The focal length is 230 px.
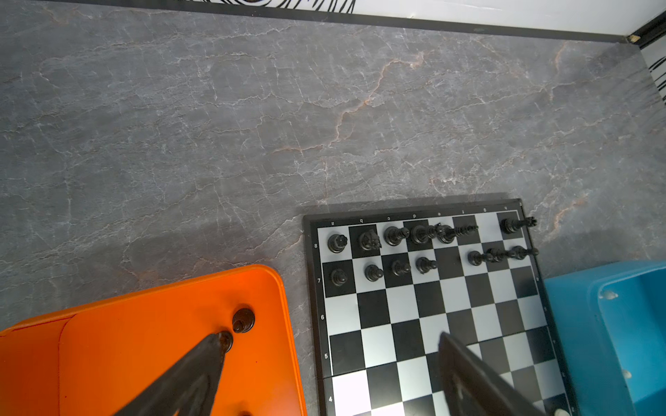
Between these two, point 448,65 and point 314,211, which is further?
point 448,65

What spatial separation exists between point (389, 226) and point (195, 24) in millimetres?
320

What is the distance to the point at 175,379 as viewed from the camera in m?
0.069

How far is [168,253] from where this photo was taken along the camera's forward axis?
0.223 meters

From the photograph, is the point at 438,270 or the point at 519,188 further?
the point at 519,188

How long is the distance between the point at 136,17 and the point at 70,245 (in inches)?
9.59

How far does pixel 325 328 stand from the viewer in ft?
0.722

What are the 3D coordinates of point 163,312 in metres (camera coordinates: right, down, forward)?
(-0.150, 0.084, 0.208)

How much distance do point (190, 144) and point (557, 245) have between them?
0.473 metres

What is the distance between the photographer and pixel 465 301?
0.831 feet

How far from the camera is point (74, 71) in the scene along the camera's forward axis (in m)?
0.241

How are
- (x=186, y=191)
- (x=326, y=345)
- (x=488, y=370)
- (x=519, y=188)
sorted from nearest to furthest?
1. (x=488, y=370)
2. (x=326, y=345)
3. (x=186, y=191)
4. (x=519, y=188)

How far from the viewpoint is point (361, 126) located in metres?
0.294

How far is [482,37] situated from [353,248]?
39.2 cm

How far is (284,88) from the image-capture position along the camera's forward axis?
0.932ft

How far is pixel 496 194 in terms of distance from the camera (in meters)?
0.313

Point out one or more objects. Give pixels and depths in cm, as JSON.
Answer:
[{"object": "black chessmen", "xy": [373, 273], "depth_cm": 23.5}, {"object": "orange tray", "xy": [144, 342], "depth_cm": 20.1}]

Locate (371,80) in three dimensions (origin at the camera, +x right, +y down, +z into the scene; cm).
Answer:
(5.4, -16.4, 31.2)
